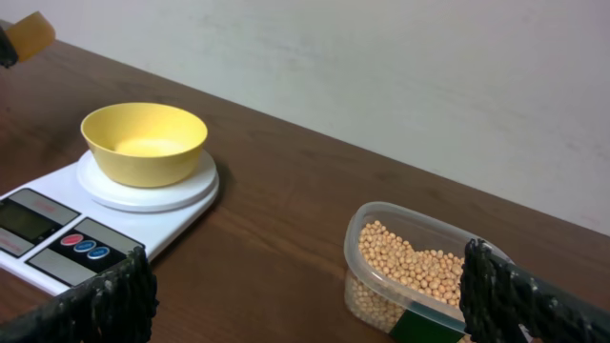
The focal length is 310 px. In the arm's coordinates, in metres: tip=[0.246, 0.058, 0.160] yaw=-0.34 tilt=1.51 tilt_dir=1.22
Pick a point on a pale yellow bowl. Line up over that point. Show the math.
Pale yellow bowl: at (145, 137)
Going straight down, the gripper lands: below the image
Offset right in the image ≈ -0.166 m
Offset up in the image ≈ 0.263 m
Image right, in the arm's axes = (cos(yaw), sin(yaw)) = (cos(-0.34), sin(-0.34)) = (0.943, -0.333)
Image up, in the arm's axes = (-sin(yaw), cos(yaw)) = (0.333, 0.943)
Move = offset right · image right + offset up · image up = -0.166 · (0.943, -0.333) + 0.263 · (0.333, 0.943) = (-0.069, 0.303) m
Target = tip + move = (0.246, 0.058) + (-0.069, 0.303) = (0.177, 0.361) m
Distance to move = √((-0.069)² + 0.303²) = 0.311 m
Lined up before the move (within 0.02 m)? 0.311 ≥ 0.02, so no
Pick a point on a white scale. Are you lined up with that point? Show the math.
White scale: at (77, 218)
Going straight down, the gripper lands: below the image
Offset right in the image ≈ -0.181 m
Offset up in the image ≈ 0.157 m
Image right, in the arm's axes = (cos(yaw), sin(yaw)) = (cos(-0.34), sin(-0.34)) = (0.943, -0.333)
Image up, in the arm's axes = (-sin(yaw), cos(yaw)) = (0.333, 0.943)
Move = offset right · image right + offset up · image up = -0.181 · (0.943, -0.333) + 0.157 · (0.333, 0.943) = (-0.118, 0.208) m
Target = tip + move = (0.246, 0.058) + (-0.118, 0.208) = (0.128, 0.266) m
Distance to move = √((-0.118)² + 0.208²) = 0.239 m
Lined up (within 0.02 m)? 0.239 ≥ 0.02, so no
